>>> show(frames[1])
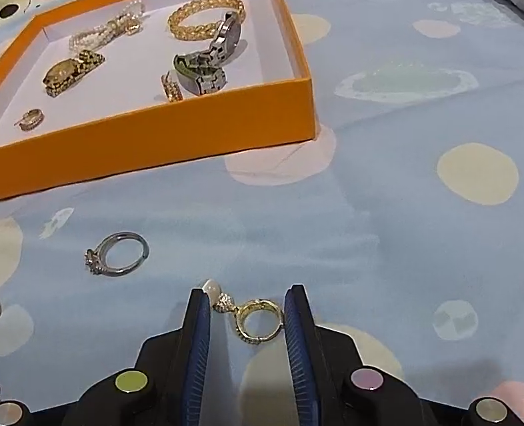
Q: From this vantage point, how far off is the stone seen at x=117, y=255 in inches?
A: around 6.1in
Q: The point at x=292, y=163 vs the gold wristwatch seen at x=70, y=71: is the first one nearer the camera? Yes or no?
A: yes
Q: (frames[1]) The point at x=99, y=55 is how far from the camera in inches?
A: around 10.4in
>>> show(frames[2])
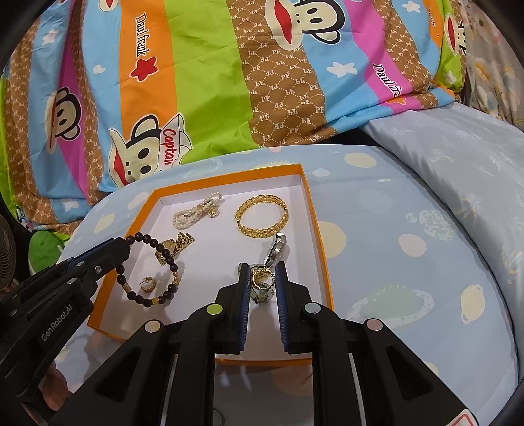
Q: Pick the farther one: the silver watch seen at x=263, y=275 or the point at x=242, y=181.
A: the point at x=242, y=181
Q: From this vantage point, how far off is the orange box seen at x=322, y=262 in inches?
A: around 5.4in
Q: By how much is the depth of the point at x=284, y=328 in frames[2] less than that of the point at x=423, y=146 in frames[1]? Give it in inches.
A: 3.7in
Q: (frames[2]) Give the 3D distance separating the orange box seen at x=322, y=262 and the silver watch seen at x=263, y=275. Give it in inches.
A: around 1.9in
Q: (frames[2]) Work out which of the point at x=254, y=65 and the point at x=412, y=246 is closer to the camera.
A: the point at x=412, y=246
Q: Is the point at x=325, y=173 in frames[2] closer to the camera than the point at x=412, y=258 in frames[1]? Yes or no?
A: no
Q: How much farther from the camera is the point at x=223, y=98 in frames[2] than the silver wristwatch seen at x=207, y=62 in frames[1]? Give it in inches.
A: 4.4in
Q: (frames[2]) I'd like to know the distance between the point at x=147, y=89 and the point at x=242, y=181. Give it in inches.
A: around 12.9in
